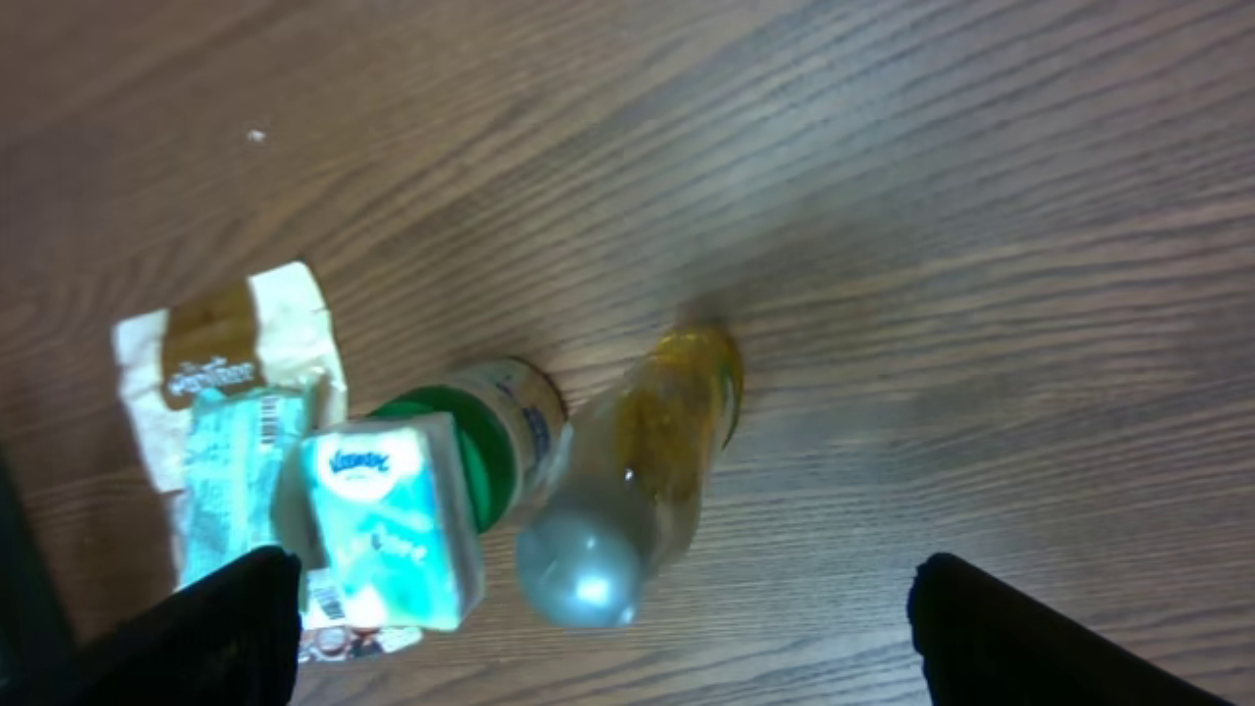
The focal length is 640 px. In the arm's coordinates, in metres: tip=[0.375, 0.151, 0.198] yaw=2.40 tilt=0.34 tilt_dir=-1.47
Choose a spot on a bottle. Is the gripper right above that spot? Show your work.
Bottle: at (612, 528)
Spot straight below the gripper: (740, 339)
Offset right in the image: about -0.013 m
Offset up in the image: about -0.014 m
Image right, in the arm's axes = (cos(yaw), sin(yaw)) = (cos(2.40), sin(2.40)) = (-0.737, 0.675)
Image up, in the arm's axes = (-sin(yaw), cos(yaw)) = (-0.675, -0.737)
Move = offset right * image right + offset up * image up = -0.013 * (-0.737, 0.675) + (-0.014) * (-0.675, -0.737) = (0.019, 0.002) m
Goal = tip + move = (0.375, 0.151) + (0.019, 0.002) = (0.394, 0.153) m
Distance to move = sqrt(0.019^2 + 0.002^2) = 0.019 m
Lined up (within 0.02 m)? 0.019 < 0.02, so yes
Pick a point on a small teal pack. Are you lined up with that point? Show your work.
Small teal pack: at (381, 467)
Spot straight below the gripper: (740, 339)
Offset right in the image: about -0.112 m
Offset up in the image: about -0.030 m
Image right, in the arm's axes = (cos(yaw), sin(yaw)) = (cos(2.40), sin(2.40)) = (-0.737, 0.675)
Image up, in the arm's axes = (-sin(yaw), cos(yaw)) = (-0.675, -0.737)
Move = offset right * image right + offset up * image up = -0.112 * (-0.737, 0.675) + (-0.030) * (-0.675, -0.737) = (0.103, -0.053) m
Goal = tip + move = (0.375, 0.151) + (0.103, -0.053) = (0.478, 0.098) m
Distance to move = sqrt(0.103^2 + (-0.053)^2) = 0.116 m
Lined up (within 0.02 m)? 0.116 >= 0.02, so no
